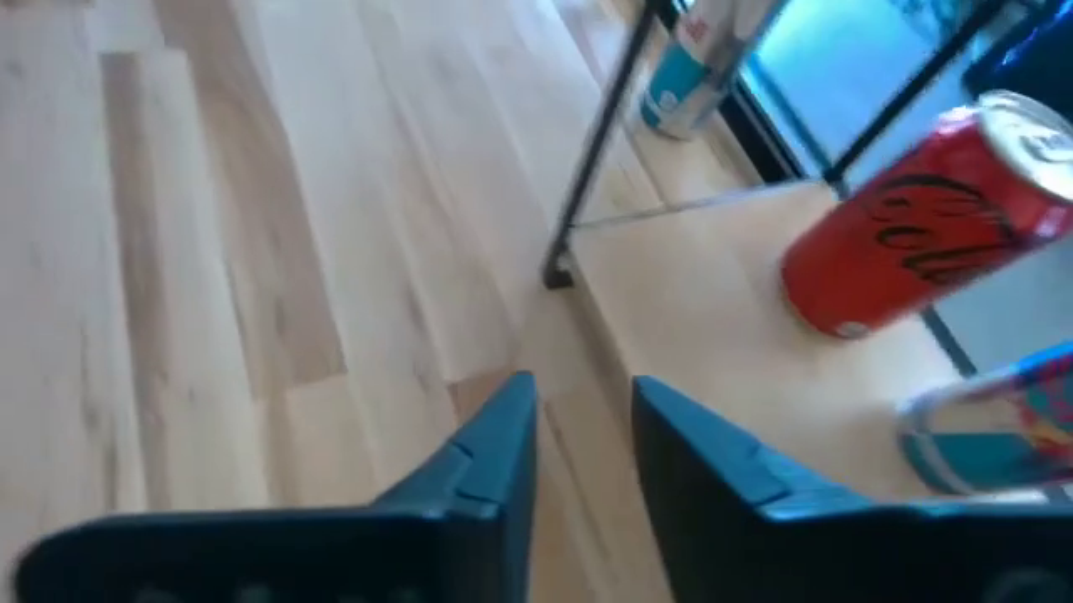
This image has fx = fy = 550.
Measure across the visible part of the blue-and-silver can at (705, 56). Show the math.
Physical size ≈ 4.6 cm
Edge pixels: (675, 37), (733, 73)
Size in the image = sqrt((733 - 675)^2 + (73 - 37)^2) = 68 px
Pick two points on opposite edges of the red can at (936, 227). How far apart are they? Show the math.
Physical size ≈ 5.9 cm
Edge pixels: (901, 158), (965, 282)
Size in the image = sqrt((965 - 901)^2 + (282 - 158)^2) = 140 px
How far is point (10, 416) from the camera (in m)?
0.223
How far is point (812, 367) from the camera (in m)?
0.286
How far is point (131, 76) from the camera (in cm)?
31.1
